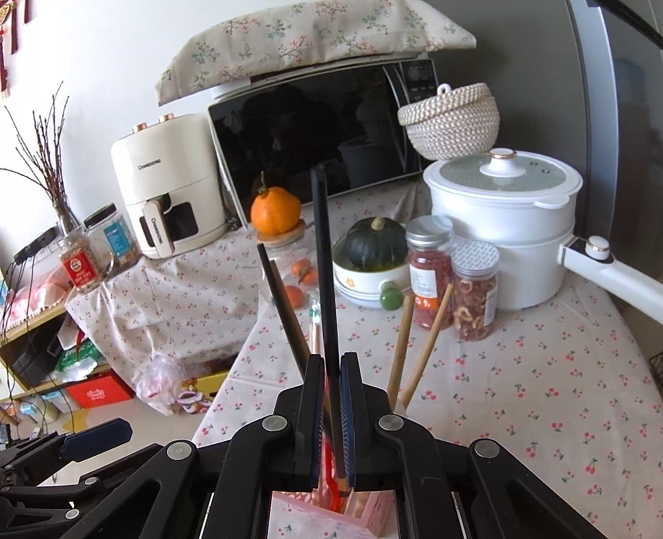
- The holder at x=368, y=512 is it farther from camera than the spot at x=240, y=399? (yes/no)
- no
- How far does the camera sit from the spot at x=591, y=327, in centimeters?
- About 31.3 cm from the camera.
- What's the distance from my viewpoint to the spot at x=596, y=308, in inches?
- It's roughly 13.1 in from the lens.
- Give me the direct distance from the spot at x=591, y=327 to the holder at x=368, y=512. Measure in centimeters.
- About 38.2 cm.
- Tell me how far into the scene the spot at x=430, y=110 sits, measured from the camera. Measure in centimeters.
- I'd estimate 38.6 cm.
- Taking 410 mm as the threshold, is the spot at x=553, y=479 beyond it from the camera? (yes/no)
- no
